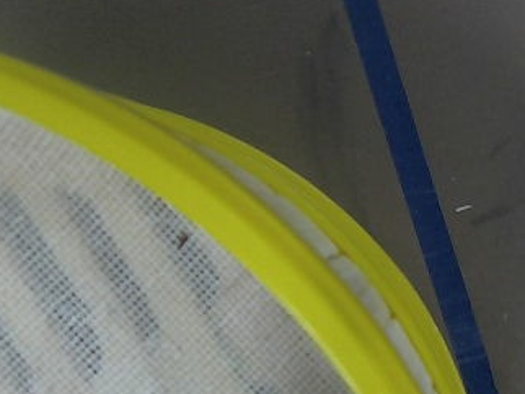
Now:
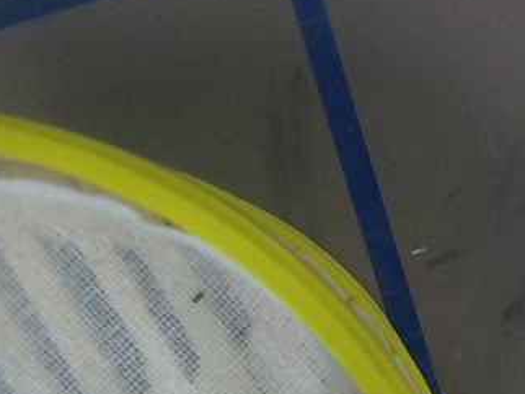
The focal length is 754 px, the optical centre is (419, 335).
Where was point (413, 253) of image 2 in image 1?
[457, 210]
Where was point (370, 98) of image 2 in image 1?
[410, 44]
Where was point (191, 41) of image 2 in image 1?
out of view
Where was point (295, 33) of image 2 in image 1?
out of view
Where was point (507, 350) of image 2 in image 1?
out of view
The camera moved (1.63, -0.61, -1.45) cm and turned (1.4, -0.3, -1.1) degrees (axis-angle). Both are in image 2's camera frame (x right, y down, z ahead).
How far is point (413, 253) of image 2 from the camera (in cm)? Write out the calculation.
In image 1: (457, 210)
Lens distortion: small
Corrected for the turn = (457, 210) rotated by (-1.4, 0.3, 1.1) degrees = (463, 230)
Parallax in x = 463 − 413 = 50 px
Pixels from centre = 463 − 419 = 44 px
Depth = (focal length × move right − pixels from centre × move ahead) / parallax = (754 × 1.63 − 44 × (-1.45)) / 50 = (1229.02 − (-63.8)) / 50 = 1292.82 / 50 = 25.9 cm
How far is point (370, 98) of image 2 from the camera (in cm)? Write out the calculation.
In image 1: (410, 44)
Lens distortion: small
Corrected for the turn = (410, 44) rotated by (-1.4, 0.3, 1.1) degrees = (419, 65)
Parallax in x = 419 − 370 = 49 px
Pixels from centre = 419 − 419 = 0 px
Depth = (focal length × move right − pixels from centre × move ahead) / parallax = (754 × 1.63 − 0 × (-1.45)) / 49 = (1229.02 − 0) / 49 = 1229.02 / 49 = 25.1 cm
